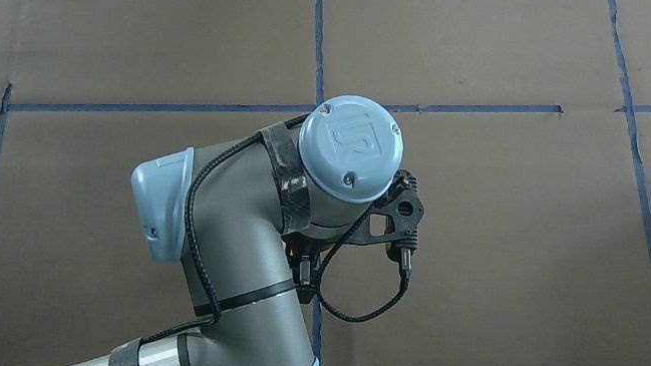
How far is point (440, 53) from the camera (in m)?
0.931
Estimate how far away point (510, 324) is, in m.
0.801
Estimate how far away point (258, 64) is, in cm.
92.5
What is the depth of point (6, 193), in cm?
85.5
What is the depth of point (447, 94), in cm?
90.3
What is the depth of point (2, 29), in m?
0.934
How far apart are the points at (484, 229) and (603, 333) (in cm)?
17.7
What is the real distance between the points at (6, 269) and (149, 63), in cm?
31.3
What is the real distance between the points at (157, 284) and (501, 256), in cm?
40.3
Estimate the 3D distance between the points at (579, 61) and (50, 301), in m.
0.727
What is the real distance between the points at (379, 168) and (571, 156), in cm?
47.0
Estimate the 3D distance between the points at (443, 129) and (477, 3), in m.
0.199
